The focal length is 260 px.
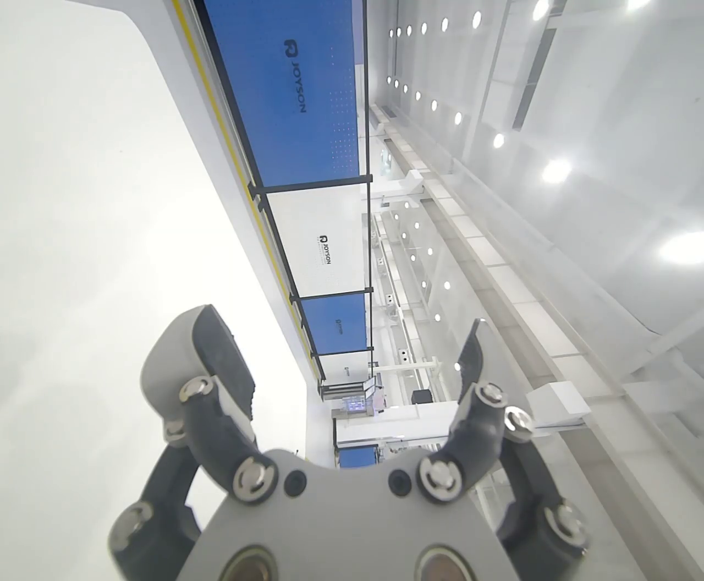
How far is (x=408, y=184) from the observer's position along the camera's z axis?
214.66 inches

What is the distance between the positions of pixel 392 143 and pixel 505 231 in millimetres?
4099

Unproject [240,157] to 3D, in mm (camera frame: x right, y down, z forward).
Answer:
(-843, -1185, 1994)

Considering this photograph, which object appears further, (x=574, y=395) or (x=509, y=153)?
(x=509, y=153)

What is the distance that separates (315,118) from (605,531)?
492.1 cm

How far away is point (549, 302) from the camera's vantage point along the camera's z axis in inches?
126.20

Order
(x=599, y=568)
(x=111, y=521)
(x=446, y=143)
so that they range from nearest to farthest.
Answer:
1. (x=111, y=521)
2. (x=599, y=568)
3. (x=446, y=143)

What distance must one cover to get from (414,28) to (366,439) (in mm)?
8477

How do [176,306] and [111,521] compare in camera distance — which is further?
[176,306]

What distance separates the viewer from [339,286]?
2631 millimetres

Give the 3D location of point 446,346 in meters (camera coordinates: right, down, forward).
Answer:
(2.119, 0.872, 5.218)

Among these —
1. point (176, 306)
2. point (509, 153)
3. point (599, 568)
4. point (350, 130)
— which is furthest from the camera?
point (509, 153)

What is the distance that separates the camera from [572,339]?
2942 mm

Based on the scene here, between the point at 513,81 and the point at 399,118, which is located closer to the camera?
the point at 513,81

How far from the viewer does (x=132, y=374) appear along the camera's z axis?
0.760 feet

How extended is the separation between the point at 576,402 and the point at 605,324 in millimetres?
897

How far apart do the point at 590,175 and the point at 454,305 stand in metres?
2.784

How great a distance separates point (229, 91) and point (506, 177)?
3818 millimetres

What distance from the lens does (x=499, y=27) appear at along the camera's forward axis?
3.407 m

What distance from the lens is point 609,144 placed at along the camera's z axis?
91.79 inches

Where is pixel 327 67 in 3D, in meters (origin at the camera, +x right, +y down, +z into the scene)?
(-0.124, -1.623, 1.685)

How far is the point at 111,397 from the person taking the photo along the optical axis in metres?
0.209

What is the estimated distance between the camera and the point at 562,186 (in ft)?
9.473
